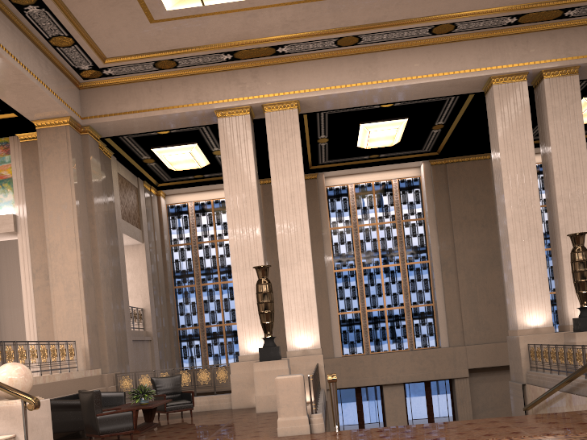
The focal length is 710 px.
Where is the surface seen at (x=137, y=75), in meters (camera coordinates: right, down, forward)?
(-3.32, -3.04, 15.61)

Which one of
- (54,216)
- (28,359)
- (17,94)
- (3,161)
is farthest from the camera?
(3,161)

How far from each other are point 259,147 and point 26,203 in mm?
6063

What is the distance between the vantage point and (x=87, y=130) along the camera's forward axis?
15.7 metres

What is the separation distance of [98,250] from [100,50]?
159 inches

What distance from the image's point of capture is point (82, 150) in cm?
1567

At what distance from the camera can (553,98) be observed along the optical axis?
1532 cm

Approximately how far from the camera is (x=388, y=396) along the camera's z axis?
20.8 metres

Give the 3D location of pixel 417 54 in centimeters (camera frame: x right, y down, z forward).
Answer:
(255, -337, 1545)

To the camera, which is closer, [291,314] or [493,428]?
[493,428]

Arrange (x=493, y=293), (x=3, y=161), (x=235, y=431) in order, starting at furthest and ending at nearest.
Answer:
(x=493, y=293) > (x=3, y=161) > (x=235, y=431)

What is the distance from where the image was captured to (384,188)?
2268cm

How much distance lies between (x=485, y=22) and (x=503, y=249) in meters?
4.57

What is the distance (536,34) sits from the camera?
15396 millimetres

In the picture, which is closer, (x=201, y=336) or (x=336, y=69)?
(x=336, y=69)

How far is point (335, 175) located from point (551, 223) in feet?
28.1

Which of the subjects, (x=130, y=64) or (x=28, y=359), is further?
(x=130, y=64)

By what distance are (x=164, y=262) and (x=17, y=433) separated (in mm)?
13690

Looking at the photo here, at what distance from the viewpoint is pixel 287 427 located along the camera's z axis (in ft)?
30.5

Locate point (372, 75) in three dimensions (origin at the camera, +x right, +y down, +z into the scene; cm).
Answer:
(162, -295, 1543)

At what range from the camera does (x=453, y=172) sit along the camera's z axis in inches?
866

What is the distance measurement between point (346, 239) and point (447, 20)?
357 inches

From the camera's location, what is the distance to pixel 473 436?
25.8 ft
